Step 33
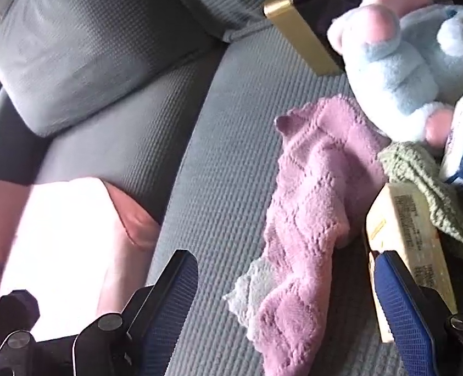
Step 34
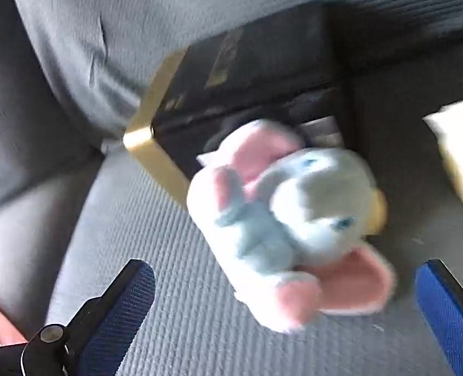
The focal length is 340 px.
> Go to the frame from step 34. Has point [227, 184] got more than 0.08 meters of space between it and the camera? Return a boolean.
true
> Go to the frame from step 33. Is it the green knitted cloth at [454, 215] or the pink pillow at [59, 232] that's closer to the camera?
The closer one is the green knitted cloth.
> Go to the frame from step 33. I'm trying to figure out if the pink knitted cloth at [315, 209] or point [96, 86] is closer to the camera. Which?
the pink knitted cloth at [315, 209]
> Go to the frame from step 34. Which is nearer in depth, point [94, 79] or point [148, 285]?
Looks like point [148, 285].
